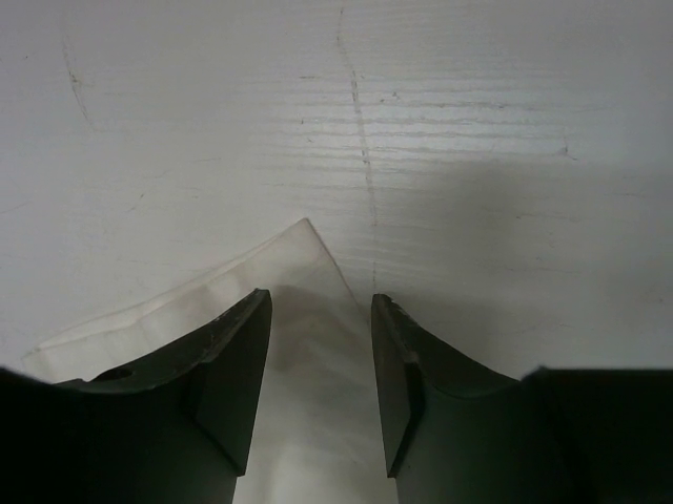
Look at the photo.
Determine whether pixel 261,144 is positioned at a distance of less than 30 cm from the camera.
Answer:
yes
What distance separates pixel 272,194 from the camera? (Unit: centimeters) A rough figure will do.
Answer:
15 cm
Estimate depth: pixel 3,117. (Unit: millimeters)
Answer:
182 mm
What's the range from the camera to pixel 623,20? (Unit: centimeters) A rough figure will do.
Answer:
11 cm
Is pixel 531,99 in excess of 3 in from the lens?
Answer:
yes
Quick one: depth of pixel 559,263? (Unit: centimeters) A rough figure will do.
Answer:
13 cm
